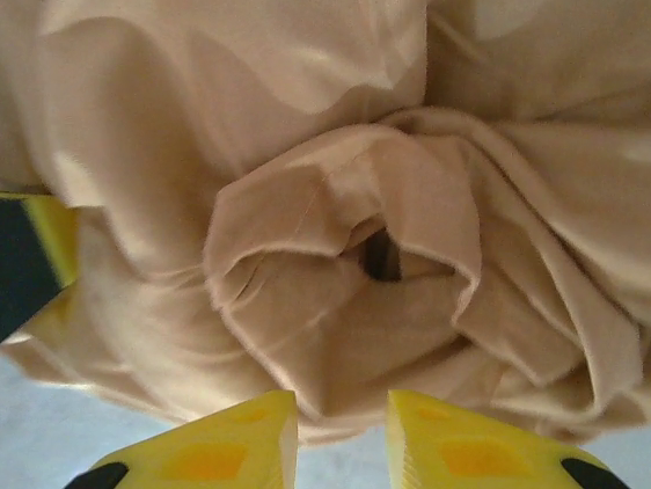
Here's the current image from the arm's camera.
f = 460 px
please estimate depth for pixel [396, 166]
[millimeters] Reply in plain English.
Answer:
The z-distance from the camera to pixel [396, 166] is 105 millimeters.
Tell me which of pixel [514, 249] and pixel [140, 351] sits nearer to the lens. Reply in plain English.
Answer:
Measured from the camera, the closer of pixel [514, 249] and pixel [140, 351] is pixel [514, 249].
Who is nearer to the camera, the t-shirt at [350, 264] or pixel [448, 182]? Reply in plain English.
Answer:
In this photo, of the t-shirt at [350, 264] and pixel [448, 182], the one closer to the camera is pixel [448, 182].
